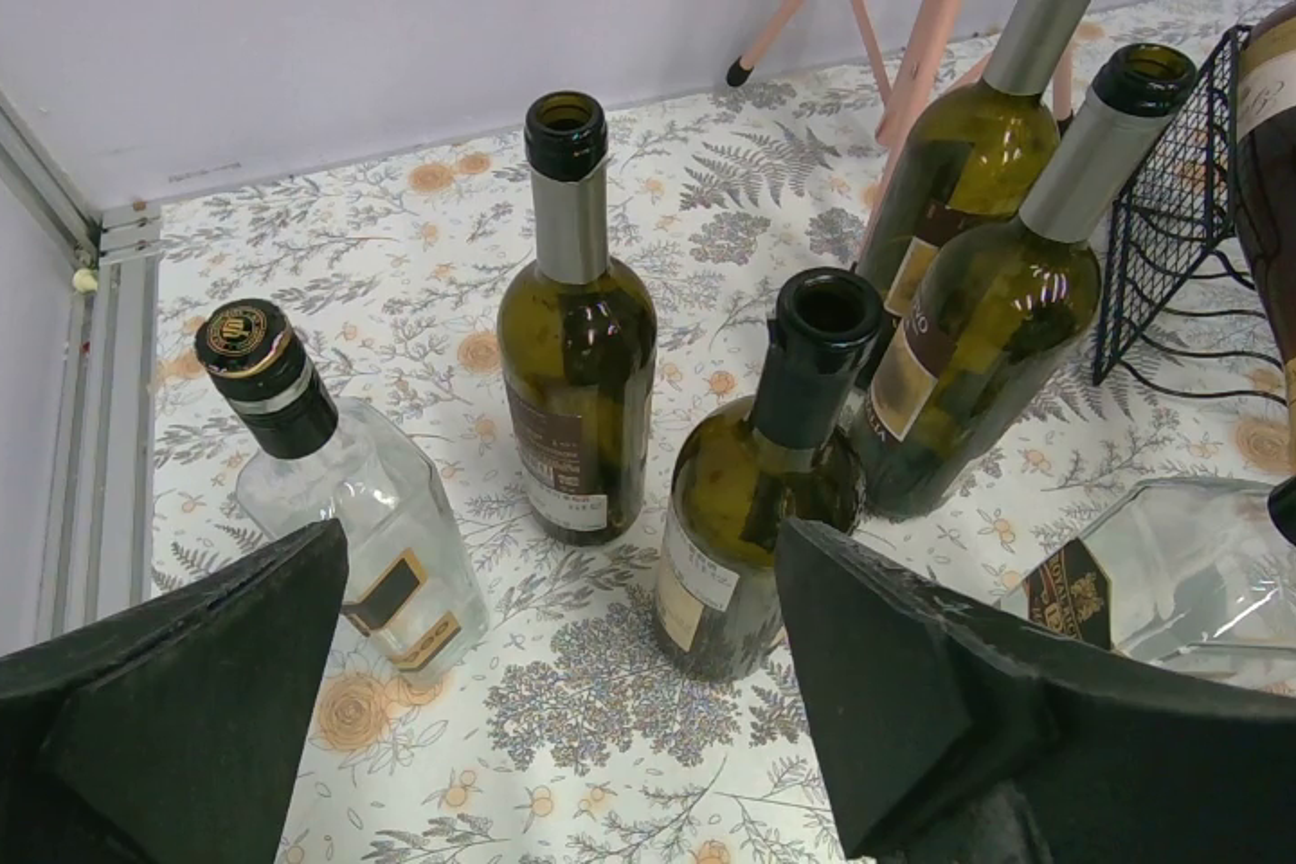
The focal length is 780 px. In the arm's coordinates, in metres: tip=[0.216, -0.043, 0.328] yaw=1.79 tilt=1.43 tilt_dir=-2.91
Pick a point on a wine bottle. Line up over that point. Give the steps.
Wine bottle: at (769, 468)
Going straight down, the gripper lands at: (591, 787)
Error right in the picture ≈ 0.068 m
Error up in the picture ≈ 0.073 m
Picture right, in the arm's axes = (cos(yaw), sin(yaw)) = (cos(1.79), sin(1.79)) = (-0.217, 0.976)
Picture up, in the arm's axes = (-sin(yaw), cos(yaw)) = (-0.976, -0.217)
Move = error right * picture right + error up * picture up = 0.068 * (-0.217, 0.976) + 0.073 * (-0.976, -0.217) = (-0.086, 0.051) m
Goal = tip + move = (0.216, -0.043) + (-0.086, 0.051) = (0.130, 0.008) m
Distance to move = sqrt((-0.086)^2 + 0.051^2) = 0.100 m
Lined up to begin with (within 0.02 m)? 0.100 >= 0.02, so no
